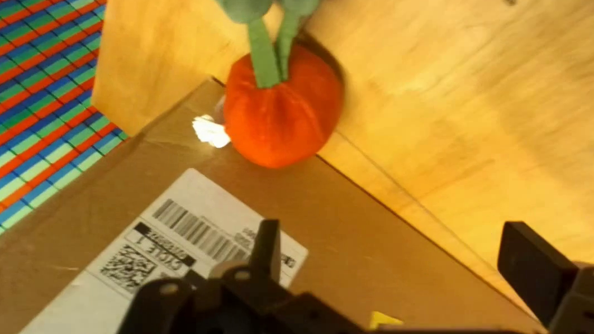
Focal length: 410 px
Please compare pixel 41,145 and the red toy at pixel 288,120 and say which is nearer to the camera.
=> red toy at pixel 288,120
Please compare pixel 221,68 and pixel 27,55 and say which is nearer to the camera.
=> pixel 221,68
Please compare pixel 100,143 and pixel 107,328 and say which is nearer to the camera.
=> pixel 107,328
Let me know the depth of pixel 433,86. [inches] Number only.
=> 9.9
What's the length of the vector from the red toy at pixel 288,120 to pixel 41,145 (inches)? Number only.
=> 22.7
